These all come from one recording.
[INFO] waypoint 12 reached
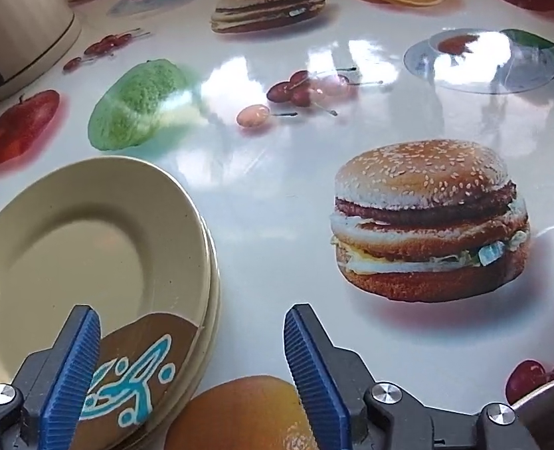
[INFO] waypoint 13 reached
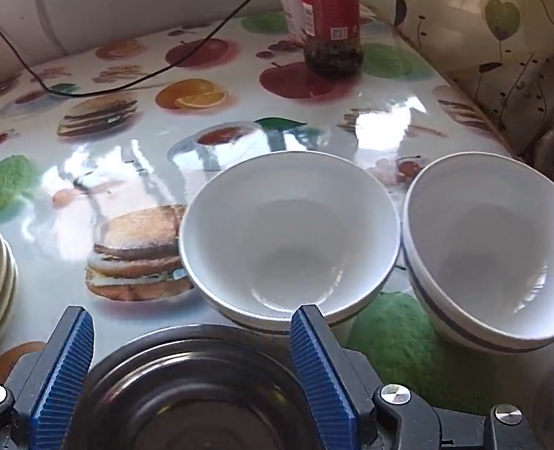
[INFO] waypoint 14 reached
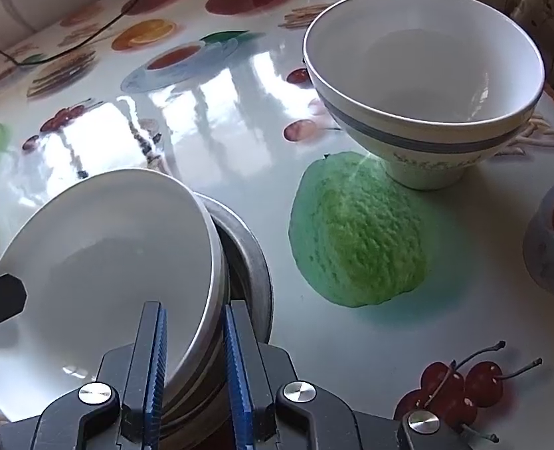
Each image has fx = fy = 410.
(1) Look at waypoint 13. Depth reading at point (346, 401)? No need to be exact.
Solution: 8 cm
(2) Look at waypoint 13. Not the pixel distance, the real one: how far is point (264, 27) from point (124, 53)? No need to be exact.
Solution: 20 cm
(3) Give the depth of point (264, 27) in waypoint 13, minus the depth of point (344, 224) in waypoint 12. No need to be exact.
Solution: 34 cm
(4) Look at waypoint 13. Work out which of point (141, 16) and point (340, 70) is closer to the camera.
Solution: point (340, 70)
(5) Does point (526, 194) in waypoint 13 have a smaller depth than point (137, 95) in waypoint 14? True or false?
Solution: true
